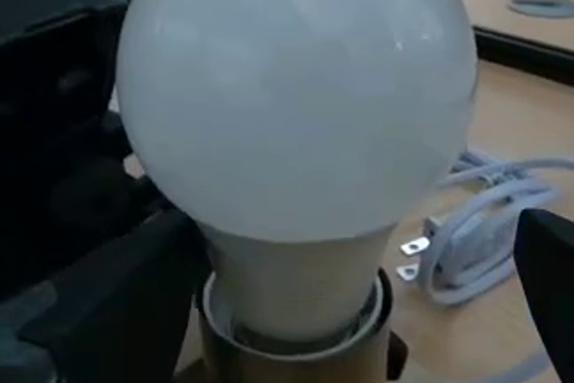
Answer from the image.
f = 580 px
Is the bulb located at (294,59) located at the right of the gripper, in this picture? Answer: no
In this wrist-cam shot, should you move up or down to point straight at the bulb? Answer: That's a move up.
